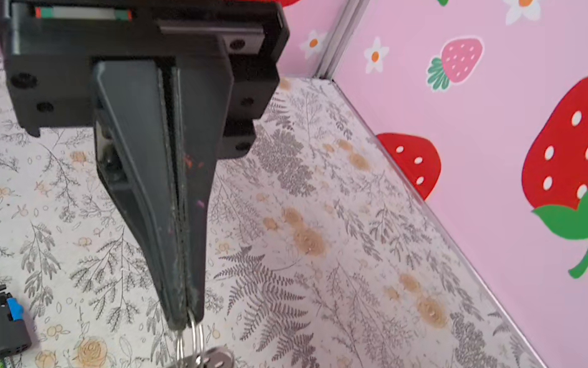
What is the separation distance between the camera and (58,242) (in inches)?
16.45

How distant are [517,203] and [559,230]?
0.059m

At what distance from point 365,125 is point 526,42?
28.7cm

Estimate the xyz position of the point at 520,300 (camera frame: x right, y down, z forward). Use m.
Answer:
(0.302, 0.151, 0.641)

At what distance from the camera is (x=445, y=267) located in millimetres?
641

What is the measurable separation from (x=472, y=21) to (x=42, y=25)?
0.692m

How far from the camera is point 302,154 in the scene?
0.697 metres

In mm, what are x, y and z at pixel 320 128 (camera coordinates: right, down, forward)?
(40, -93, 771)

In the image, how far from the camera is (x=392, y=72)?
2.688 feet

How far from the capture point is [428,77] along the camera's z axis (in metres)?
0.759

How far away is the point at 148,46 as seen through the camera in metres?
0.129

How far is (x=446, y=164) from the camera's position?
2.406 ft

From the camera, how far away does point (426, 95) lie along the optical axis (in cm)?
76.2

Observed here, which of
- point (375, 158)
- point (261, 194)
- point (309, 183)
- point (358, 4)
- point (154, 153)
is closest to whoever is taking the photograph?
point (154, 153)

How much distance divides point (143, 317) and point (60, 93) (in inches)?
12.70

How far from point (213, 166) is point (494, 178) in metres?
0.618

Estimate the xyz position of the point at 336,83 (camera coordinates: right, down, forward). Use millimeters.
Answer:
(82, -203, 946)

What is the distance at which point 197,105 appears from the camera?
0.133 meters

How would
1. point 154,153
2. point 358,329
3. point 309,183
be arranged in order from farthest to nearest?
point 309,183, point 358,329, point 154,153

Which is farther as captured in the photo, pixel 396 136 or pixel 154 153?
pixel 396 136

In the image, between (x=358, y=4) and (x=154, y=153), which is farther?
(x=358, y=4)

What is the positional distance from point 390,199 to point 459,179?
0.356ft

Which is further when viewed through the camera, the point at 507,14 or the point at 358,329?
the point at 507,14
